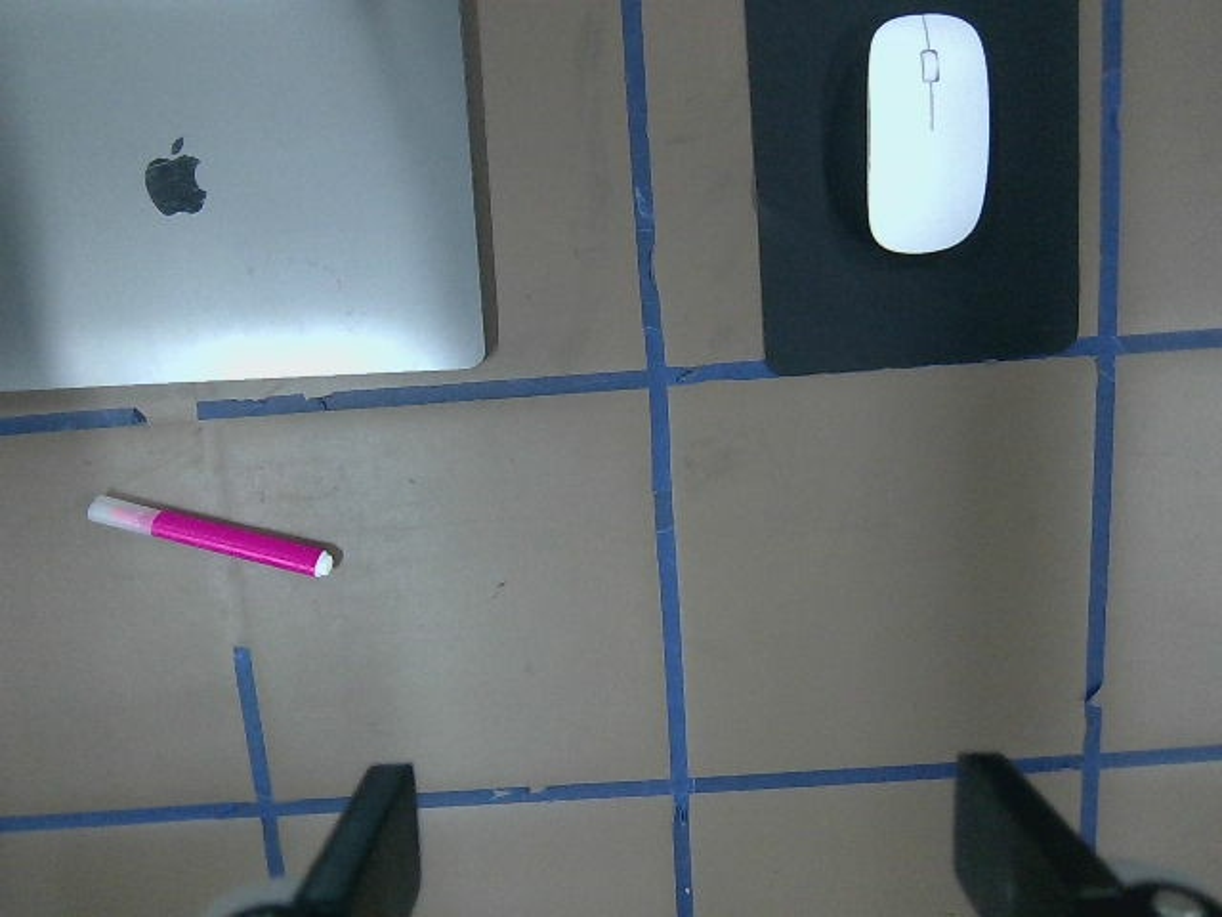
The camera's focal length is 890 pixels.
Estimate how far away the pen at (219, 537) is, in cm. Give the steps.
Actual span ≈ 13.8 cm
Opposite edges: (91, 505), (333, 566)
Span in the image = sqrt((333 - 91)^2 + (566 - 505)^2) = 250 px
Distance = focal length * actual span / span in the image = 890 * 13.8 / 250 = 49.1 cm
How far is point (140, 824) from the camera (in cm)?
53.3
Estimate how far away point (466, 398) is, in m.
0.479
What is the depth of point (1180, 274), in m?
0.462
